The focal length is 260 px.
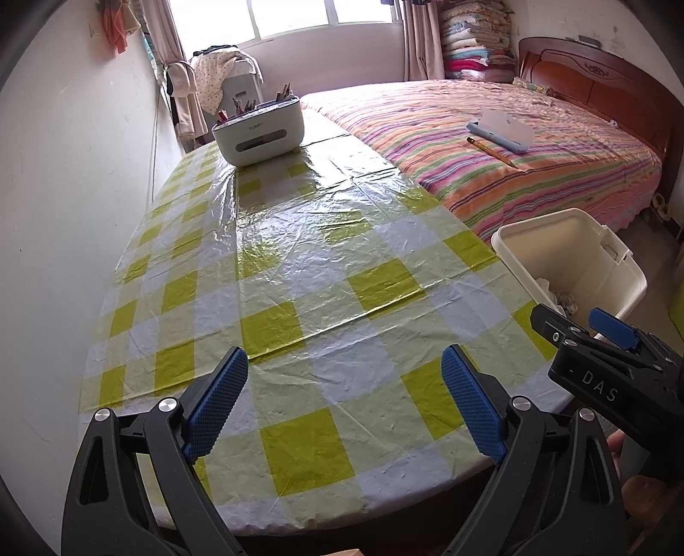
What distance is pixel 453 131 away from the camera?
1.610 feet

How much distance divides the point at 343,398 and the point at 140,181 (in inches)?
45.11

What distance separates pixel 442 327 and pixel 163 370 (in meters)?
0.27

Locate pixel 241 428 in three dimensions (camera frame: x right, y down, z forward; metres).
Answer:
(-0.079, 0.115, 0.170)

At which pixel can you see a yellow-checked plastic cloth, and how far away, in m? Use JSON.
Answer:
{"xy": [299, 265], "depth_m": 0.282}

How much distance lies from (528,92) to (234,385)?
2.20 m

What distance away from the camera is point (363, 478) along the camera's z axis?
5.37 inches

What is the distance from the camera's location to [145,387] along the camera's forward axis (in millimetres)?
202

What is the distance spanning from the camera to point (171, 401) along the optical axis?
0.222 feet

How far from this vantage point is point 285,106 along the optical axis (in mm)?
444

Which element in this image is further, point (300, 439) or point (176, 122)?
point (176, 122)

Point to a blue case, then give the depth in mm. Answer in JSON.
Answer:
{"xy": [495, 137], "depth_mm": 420}

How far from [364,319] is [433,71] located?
2950mm

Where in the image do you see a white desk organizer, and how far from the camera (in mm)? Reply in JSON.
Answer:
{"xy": [258, 130], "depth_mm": 460}

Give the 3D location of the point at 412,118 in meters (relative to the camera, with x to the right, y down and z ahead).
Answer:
(0.188, -0.444, 0.604)

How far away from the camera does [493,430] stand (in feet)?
0.21

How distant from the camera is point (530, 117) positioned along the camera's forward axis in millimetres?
623

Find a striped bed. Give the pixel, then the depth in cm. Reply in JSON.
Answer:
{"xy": [492, 162], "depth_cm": 37.4}

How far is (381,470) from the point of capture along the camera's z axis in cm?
13.9

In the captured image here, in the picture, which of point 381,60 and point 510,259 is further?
point 381,60

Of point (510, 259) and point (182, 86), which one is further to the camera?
point (182, 86)
